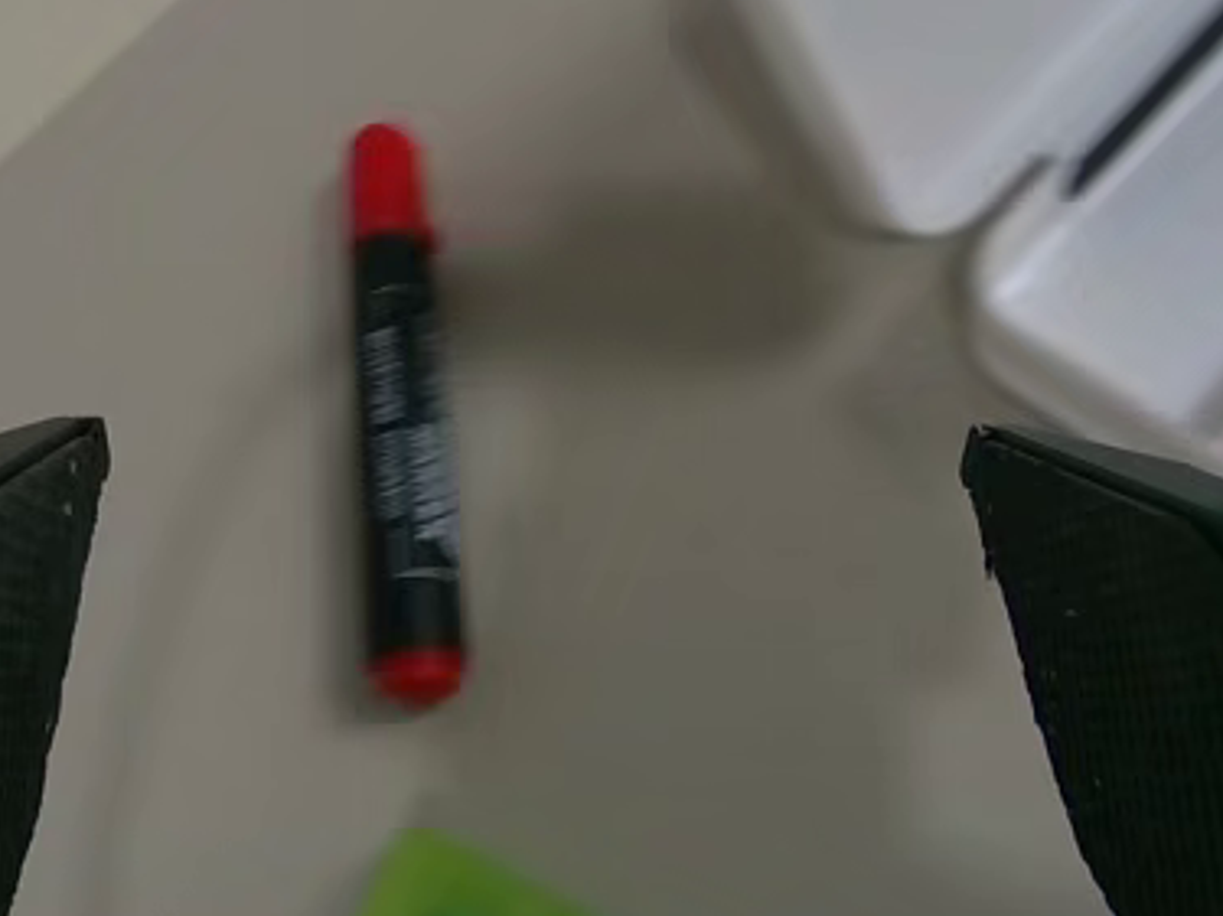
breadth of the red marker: 1.8 cm
